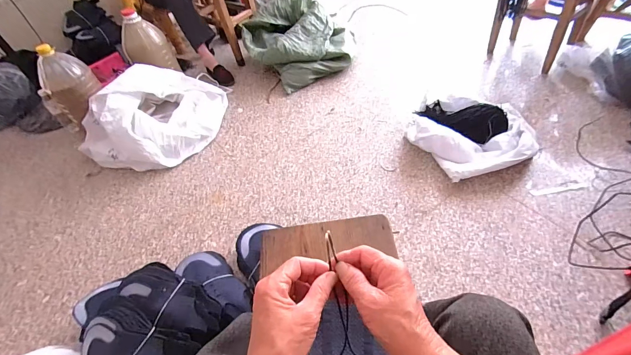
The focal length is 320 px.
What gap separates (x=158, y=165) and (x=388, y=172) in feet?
2.983

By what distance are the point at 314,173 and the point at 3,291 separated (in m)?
1.033

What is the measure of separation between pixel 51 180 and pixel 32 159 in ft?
0.802

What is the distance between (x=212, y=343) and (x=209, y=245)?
57.9 centimetres

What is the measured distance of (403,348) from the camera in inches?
10.93

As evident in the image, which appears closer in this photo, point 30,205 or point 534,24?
point 30,205

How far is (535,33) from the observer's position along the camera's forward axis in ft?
5.031

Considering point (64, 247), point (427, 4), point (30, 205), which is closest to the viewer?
point (64, 247)

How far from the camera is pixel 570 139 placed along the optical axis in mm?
1166

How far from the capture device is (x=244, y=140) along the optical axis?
4.517 feet

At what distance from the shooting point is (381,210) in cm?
107.5

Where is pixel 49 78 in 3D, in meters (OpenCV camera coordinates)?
(-1.027, -0.384, 1.295)

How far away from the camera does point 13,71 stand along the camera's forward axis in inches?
60.52

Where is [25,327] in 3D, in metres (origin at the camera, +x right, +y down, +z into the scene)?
(-0.827, 0.429, 0.966)

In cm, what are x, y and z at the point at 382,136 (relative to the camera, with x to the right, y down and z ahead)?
(27.2, -16.8, 130.0)

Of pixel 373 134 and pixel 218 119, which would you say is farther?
pixel 218 119

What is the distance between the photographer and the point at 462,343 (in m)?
0.389

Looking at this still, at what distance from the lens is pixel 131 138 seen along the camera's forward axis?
4.080 feet

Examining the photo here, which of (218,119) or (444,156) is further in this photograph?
(218,119)

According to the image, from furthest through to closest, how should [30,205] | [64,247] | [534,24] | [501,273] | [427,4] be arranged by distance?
[427,4], [534,24], [30,205], [64,247], [501,273]

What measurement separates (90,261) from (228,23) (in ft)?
3.975

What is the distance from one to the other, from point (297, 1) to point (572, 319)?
5.649 ft

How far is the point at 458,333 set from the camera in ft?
1.301
